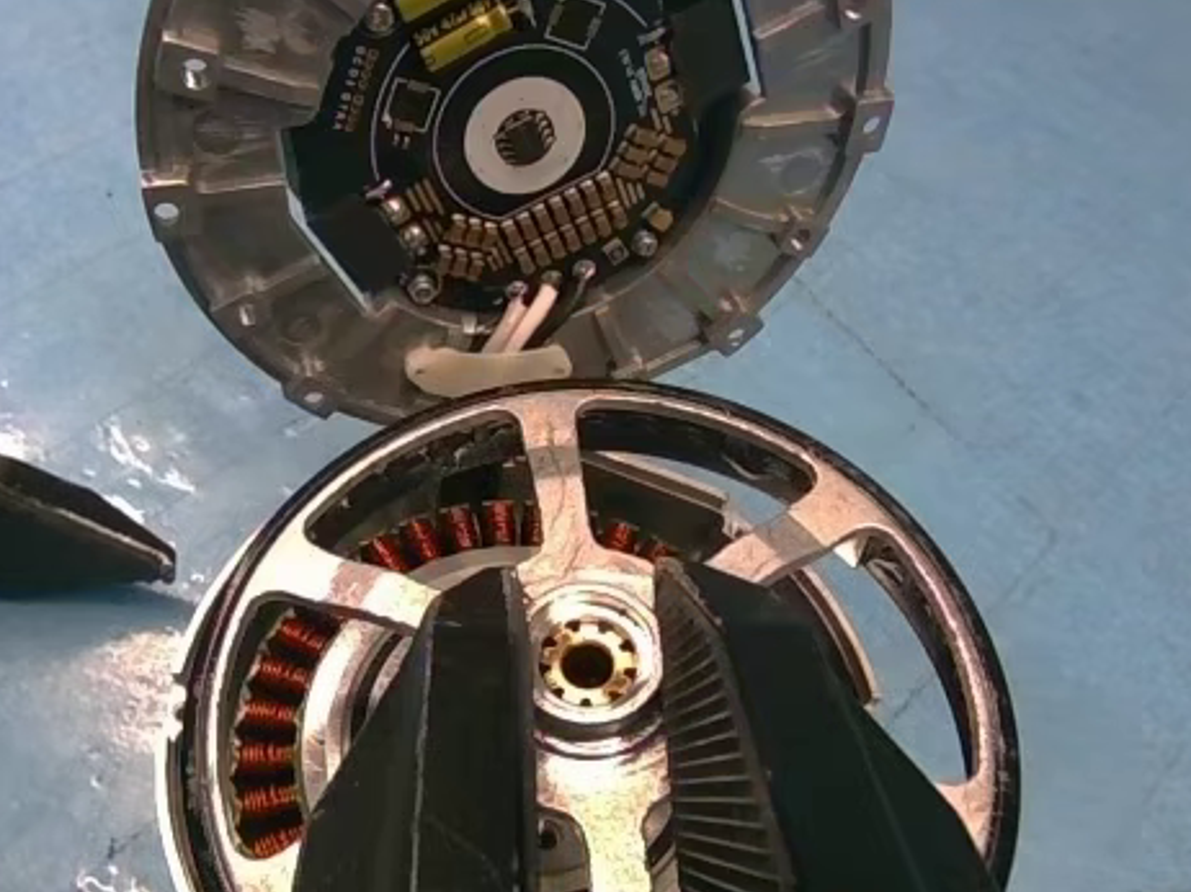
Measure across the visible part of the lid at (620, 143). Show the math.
True size ≈ 9.1 cm
Opposite edges: (140, 143), (880, 143)
Size in pixels = 880 − 140 = 740 px
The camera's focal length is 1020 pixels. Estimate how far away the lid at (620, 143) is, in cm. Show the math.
Distance = focal length × true size ÷ size in pixels = 1020 × 9.1 ÷ 740 = 12.5 cm
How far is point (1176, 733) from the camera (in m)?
0.173
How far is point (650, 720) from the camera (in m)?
0.098
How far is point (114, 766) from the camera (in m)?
0.167
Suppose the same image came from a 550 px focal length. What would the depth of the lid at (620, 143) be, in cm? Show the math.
Distance = focal length × true size ÷ size in pixels = 550 × 9.1 ÷ 740 = 6.8 cm
